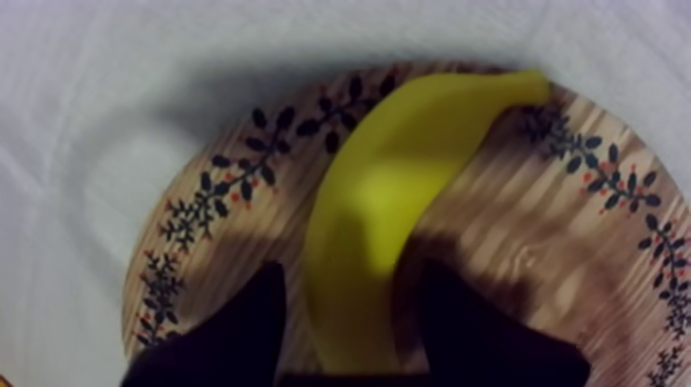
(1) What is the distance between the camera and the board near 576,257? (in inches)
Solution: 6.2 in
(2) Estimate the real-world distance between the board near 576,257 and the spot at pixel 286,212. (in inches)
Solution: 5.2 in
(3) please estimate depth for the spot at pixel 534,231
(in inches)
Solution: 6.3 in
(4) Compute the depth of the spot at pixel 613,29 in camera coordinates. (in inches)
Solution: 5.6 in
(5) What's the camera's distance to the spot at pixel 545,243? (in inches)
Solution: 6.3 in
